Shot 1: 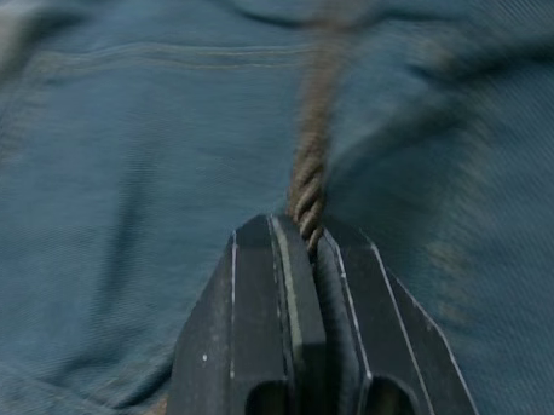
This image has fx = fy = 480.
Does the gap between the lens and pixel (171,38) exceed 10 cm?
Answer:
Yes.
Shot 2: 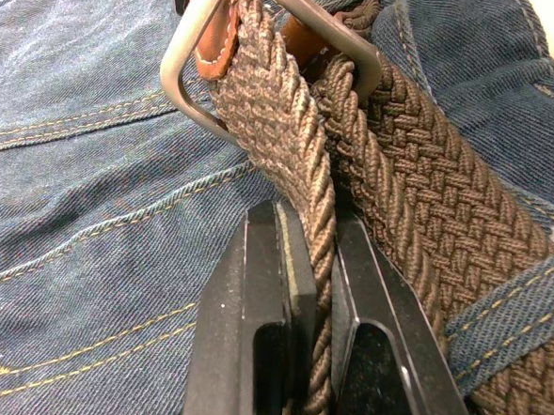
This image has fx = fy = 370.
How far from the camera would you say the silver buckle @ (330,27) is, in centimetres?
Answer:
7.3
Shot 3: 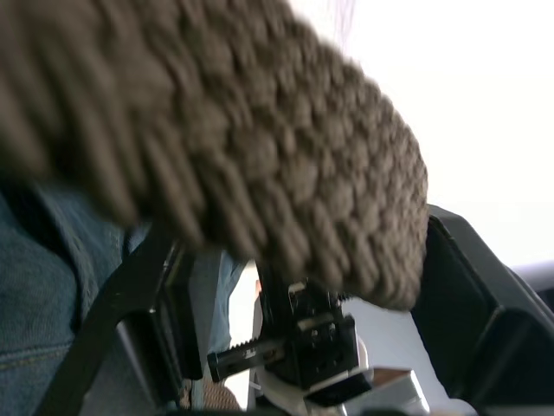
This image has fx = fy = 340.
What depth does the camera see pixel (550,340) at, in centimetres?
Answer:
5.5
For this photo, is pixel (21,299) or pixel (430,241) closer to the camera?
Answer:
pixel (430,241)
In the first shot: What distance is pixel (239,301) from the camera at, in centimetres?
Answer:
6.5
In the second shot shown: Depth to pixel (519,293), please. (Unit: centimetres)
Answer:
7.1
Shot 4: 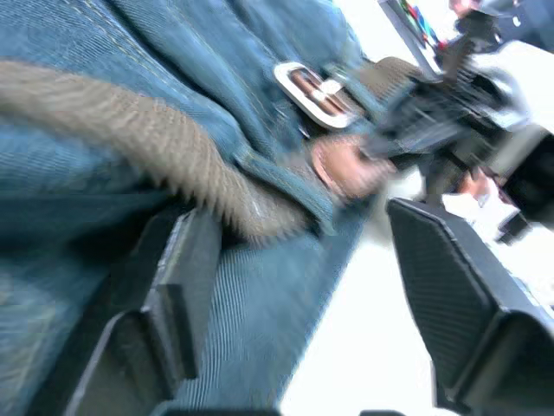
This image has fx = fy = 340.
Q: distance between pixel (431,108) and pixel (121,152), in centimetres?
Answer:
17.0
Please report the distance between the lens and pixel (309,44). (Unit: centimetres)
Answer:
25.1
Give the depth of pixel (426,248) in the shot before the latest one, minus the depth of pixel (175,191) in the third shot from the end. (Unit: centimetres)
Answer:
-4.7
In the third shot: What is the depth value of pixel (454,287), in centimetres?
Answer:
6.6
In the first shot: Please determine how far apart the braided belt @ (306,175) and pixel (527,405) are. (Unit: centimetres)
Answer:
7.1
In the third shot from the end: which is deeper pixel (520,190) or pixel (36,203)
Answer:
pixel (36,203)
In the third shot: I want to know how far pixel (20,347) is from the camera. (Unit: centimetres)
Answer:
11.4
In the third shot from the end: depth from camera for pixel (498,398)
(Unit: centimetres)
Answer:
6.6
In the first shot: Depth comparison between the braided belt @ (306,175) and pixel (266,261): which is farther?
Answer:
braided belt @ (306,175)
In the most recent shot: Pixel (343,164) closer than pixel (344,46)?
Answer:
Yes.
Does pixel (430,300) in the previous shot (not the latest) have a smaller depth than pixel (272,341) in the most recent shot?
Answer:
Yes.
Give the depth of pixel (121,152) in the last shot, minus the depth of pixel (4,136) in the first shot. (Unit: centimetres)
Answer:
-16.3
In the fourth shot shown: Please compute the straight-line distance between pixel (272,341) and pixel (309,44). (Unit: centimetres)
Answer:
21.5
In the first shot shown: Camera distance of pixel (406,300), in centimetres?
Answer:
6.7
